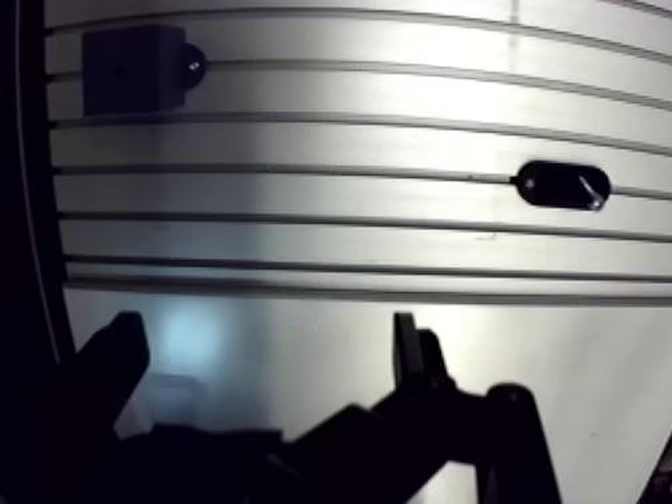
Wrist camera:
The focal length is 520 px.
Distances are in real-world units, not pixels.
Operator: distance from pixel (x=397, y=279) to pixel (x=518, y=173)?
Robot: 6.4 inches
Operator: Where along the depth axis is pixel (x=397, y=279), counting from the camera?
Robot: 20.7 inches
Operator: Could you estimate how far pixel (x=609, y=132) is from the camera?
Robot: 18.2 inches
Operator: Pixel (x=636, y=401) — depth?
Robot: 22.2 inches
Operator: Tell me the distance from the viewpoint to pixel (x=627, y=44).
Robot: 16.8 inches
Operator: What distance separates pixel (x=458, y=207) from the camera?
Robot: 19.5 inches
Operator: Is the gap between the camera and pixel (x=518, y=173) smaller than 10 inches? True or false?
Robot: False
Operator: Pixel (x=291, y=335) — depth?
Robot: 21.2 inches
